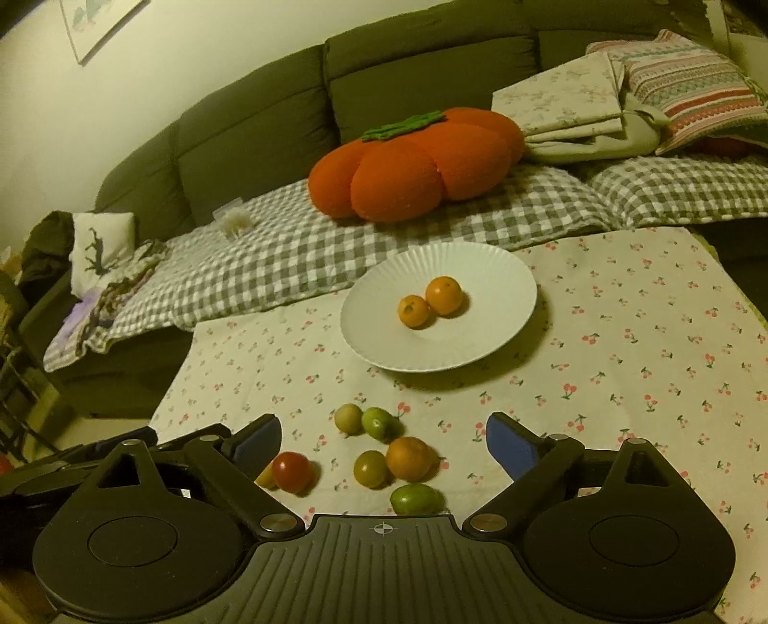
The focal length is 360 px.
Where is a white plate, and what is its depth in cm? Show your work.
Pixel: (497, 282)
Opposite edges: (340, 323), (536, 289)
Span in the image = √((536 − 340)² + (323 − 289)²) = 199 px
Real span ≈ 20.7 cm
Depth = focal length × real span ÷ span in the image = 360 × 20.7 ÷ 199 = 37.4 cm
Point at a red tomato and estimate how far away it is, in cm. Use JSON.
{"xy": [292, 469], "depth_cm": 28.5}
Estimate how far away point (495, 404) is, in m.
0.294
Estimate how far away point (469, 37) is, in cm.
66.5
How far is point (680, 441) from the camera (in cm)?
19.8
